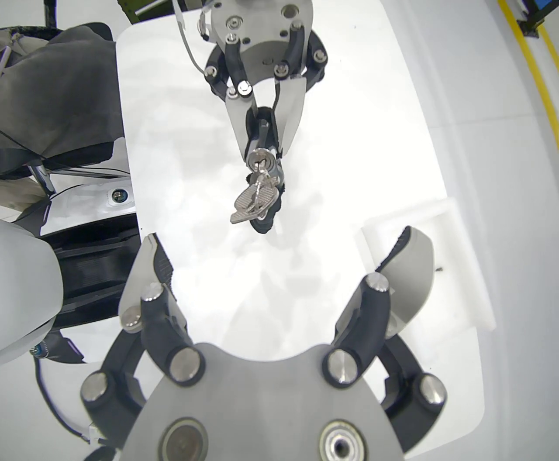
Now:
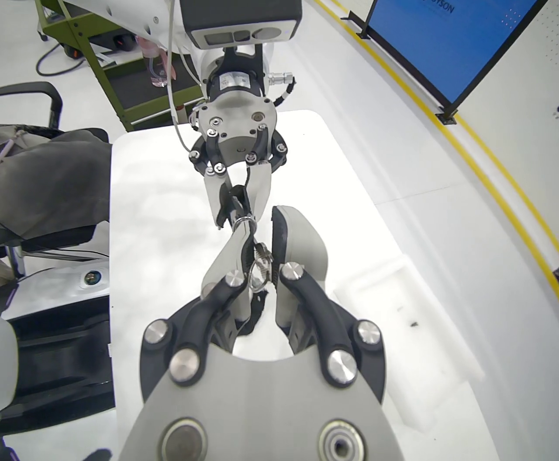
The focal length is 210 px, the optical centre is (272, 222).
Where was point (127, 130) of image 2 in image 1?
[132, 22]
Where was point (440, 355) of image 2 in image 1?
[457, 300]
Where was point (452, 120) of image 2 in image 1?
[534, 32]
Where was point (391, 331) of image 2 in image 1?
hidden
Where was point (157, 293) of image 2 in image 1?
[182, 216]
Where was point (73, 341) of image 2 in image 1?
[112, 250]
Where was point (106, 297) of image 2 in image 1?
[134, 214]
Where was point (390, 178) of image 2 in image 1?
[444, 98]
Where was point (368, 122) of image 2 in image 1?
[432, 17]
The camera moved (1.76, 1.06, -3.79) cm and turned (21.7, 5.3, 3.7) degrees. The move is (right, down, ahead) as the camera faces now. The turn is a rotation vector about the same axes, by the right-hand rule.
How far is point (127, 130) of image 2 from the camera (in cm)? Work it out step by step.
In image 1: (132, 22)
Lens distortion: too large to triangulate
Depth by eye ≈ 81.5 cm
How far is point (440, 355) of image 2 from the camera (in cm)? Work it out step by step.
In image 1: (457, 300)
Lens distortion: too large to triangulate
Depth by eye ≈ 36.1 cm
